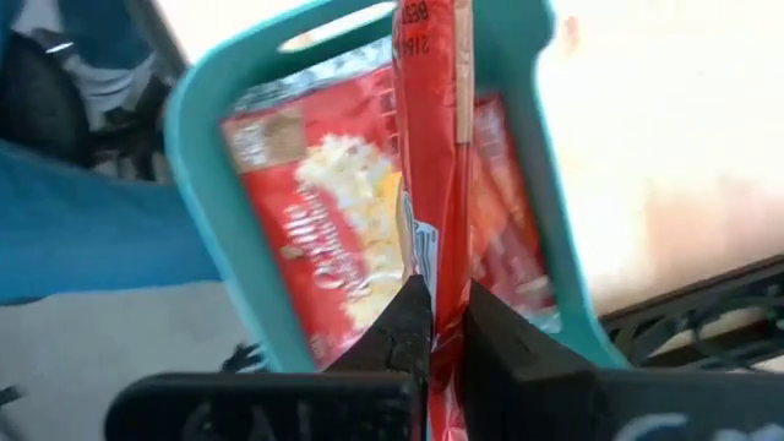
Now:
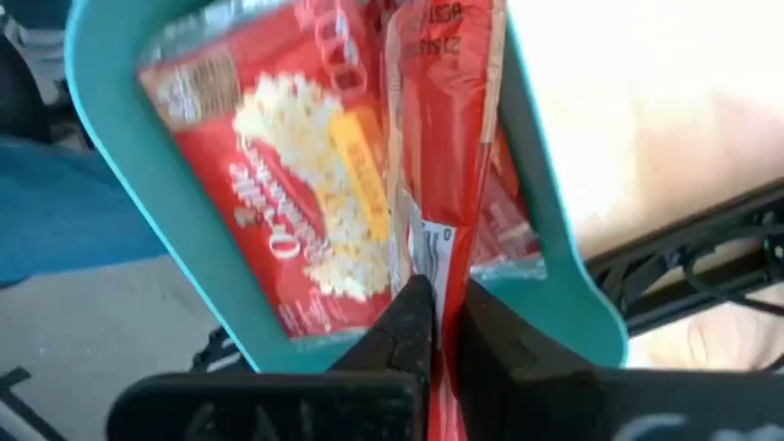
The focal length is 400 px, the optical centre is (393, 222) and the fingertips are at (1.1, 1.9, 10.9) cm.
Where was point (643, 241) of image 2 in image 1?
[653, 303]
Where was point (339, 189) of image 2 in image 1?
[383, 236]
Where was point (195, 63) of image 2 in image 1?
[269, 118]
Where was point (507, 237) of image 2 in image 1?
[526, 289]
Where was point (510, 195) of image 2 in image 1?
[529, 251]
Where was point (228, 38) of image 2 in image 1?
[300, 101]
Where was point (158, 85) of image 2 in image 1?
[235, 134]
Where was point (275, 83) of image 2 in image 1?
[338, 142]
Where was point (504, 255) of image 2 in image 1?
[522, 305]
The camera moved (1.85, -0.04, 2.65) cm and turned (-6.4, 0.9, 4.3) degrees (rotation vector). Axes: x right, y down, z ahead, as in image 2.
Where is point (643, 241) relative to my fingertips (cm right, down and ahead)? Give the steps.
Match in image 1: (653, 303)
Lens distortion: small
Without the rotation = (653, 303) rotated by (6.4, -0.9, -4.3) degrees = (644, 238)
Disparity in y = 238 - 241 = -3 px, too small to triangulate
Estimated depth: about 30.3 cm
Right of the camera: about 19.2 cm
Down from the camera: about 1.5 cm
From the fingertips = (right, down, depth) - fingertips = (19.2, 1.5, 30.3) - (1.1, 1.9, 10.9) = (18.1, -0.4, 19.4) cm
Between the fingers? no
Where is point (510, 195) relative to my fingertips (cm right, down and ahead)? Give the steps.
Match in image 1: (529, 251)
Lens distortion: small, but the point shifts too little to triangulate reliably
Estimated depth: about 22.2 cm
Right of the camera = (x - centre x) * depth / focal length = (510 - 393) * 22.2 / 400 = 6.5 cm
Down from the camera = (y - centre y) * depth / focal length = (195 - 222) * 22.2 / 400 = -1.5 cm
From the fingertips = (right, down, depth) - fingertips = (6.5, -1.5, 22.2) - (1.1, 1.9, 10.9) = (5.4, -3.4, 11.3) cm
Between the fingers? no
